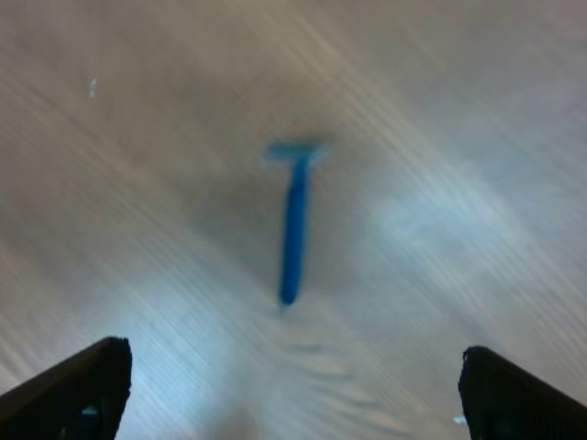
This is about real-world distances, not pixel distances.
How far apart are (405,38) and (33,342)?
373 millimetres

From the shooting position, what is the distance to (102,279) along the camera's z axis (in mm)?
312

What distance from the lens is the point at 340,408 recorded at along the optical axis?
0.305 m

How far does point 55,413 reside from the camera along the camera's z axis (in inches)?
2.67

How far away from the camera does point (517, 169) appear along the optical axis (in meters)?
0.279

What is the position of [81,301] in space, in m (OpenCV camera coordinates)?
(-0.170, 0.065, 0.316)

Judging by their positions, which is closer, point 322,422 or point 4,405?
point 4,405

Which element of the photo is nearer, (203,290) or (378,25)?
(378,25)

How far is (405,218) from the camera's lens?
28.8cm

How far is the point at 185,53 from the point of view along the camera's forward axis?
11.49 inches

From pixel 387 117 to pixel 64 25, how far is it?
252 millimetres

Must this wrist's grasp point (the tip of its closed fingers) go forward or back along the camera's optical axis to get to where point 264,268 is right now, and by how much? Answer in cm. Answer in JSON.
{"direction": "forward", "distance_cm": 20.5}

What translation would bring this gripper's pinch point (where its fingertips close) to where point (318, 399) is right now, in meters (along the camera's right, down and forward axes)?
(0.020, 0.104, 0.210)

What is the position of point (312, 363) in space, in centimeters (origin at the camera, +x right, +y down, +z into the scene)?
(1.5, 11.0, 30.3)

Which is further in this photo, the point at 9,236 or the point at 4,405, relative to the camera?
the point at 9,236

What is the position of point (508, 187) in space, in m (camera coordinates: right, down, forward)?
(0.152, -0.023, 0.280)

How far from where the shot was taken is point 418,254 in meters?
0.289

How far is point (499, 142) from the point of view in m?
0.278

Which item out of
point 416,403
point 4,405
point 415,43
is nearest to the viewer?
point 4,405

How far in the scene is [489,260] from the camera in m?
0.285

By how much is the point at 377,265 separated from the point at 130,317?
0.197 meters

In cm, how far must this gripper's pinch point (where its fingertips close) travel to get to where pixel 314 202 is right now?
20.4

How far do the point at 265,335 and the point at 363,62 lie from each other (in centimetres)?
21.4

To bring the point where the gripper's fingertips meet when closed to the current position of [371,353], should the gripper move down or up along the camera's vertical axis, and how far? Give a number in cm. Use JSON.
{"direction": "down", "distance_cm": 6.7}

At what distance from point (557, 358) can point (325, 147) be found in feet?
0.751

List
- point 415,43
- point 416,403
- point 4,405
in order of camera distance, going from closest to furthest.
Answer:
point 4,405, point 415,43, point 416,403

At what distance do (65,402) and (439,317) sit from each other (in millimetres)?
270
